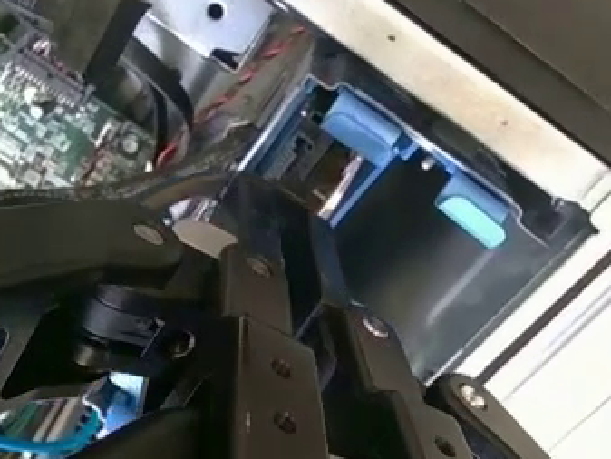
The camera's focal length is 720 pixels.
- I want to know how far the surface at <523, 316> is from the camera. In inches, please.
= 6.4
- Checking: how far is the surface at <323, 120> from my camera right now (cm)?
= 15.7
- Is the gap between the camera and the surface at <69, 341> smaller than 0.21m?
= Yep
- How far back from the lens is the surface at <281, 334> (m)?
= 0.100
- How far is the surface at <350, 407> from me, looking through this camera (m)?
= 0.110
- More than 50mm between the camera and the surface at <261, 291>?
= Yep
